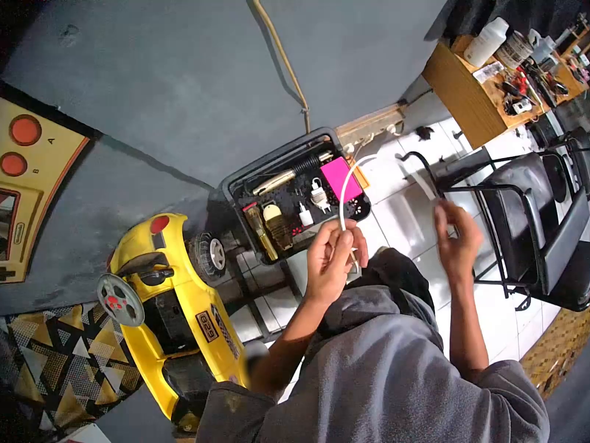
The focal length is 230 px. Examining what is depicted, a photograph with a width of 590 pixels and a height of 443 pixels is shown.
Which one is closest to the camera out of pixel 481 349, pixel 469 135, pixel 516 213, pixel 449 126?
pixel 481 349

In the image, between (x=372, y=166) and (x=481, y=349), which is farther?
(x=372, y=166)

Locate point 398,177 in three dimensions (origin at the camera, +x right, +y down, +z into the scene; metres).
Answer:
(0.621, -0.270, 1.250)

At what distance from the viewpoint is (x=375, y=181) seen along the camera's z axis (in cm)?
126.6

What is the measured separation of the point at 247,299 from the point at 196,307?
0.797m

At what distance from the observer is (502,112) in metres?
0.345

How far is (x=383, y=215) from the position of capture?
1.254 m

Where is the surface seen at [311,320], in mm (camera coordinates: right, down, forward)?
(23, 148, 315)

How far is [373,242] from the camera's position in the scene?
49.27 inches

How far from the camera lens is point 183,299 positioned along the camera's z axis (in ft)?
1.604

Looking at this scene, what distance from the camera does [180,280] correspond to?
504 mm

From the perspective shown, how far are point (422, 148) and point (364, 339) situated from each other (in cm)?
135.9

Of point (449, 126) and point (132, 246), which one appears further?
point (449, 126)

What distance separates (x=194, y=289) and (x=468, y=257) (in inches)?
23.46

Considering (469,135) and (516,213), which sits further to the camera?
(516,213)

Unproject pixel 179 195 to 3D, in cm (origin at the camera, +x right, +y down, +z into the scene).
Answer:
(-35.9, -8.0, 63.1)

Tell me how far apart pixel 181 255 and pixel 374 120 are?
71.4 centimetres

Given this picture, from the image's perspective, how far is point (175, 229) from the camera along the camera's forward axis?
56.6 cm

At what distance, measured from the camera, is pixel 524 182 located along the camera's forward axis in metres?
0.582

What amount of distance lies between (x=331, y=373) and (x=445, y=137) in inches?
62.82

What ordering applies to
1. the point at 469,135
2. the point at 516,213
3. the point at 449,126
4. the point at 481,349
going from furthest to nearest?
the point at 449,126 → the point at 516,213 → the point at 469,135 → the point at 481,349

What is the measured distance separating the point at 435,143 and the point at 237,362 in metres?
1.577

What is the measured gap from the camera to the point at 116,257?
0.555 metres
